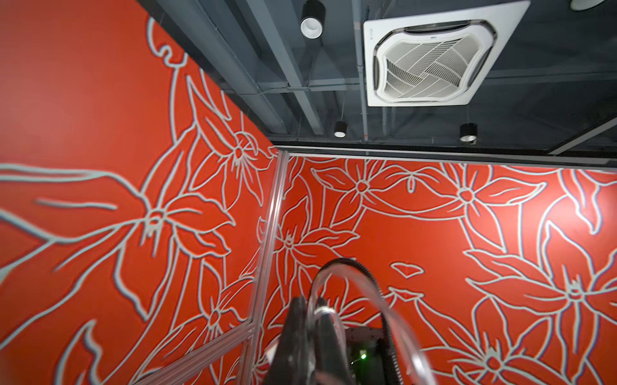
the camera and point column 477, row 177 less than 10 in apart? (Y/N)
N.

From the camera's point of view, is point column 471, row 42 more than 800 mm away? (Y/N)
Y.

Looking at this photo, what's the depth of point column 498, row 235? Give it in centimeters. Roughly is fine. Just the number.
58

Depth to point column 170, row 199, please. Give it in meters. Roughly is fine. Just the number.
0.39

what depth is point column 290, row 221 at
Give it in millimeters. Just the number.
743

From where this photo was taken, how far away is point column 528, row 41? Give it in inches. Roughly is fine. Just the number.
84

